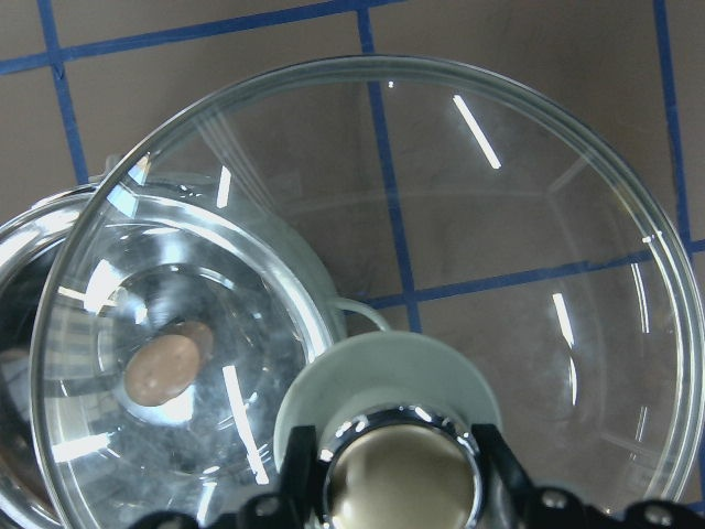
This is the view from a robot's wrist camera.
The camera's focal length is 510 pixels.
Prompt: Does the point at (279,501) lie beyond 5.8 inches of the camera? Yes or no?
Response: no

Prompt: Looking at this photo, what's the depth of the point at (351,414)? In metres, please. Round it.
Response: 0.14

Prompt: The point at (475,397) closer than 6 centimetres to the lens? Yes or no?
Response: no

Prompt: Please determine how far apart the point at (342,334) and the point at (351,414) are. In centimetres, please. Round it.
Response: 14

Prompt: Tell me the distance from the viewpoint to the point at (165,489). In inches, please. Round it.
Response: 10

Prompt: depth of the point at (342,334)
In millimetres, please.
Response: 284

